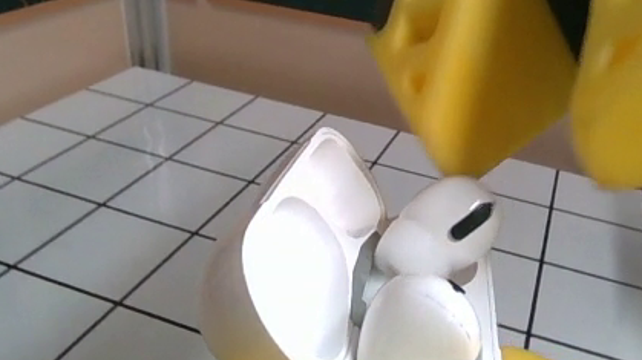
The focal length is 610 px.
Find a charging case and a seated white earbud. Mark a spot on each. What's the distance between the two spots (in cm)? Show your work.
Charging case: at (290, 281), depth ~ 7.2 cm
Seated white earbud: at (420, 343), depth ~ 7.1 cm
Gap in the image plane ~ 1.7 cm
Depth gap = 7.2 - 7.1 = 0.1 cm
Distance = sqrt(gap in the image plane**2 + depth gap**2) = sqrt(1.7**2 + 0.1**2) = 1.7 cm
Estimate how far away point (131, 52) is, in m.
0.87
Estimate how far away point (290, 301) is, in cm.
7.0
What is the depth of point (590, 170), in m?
0.09
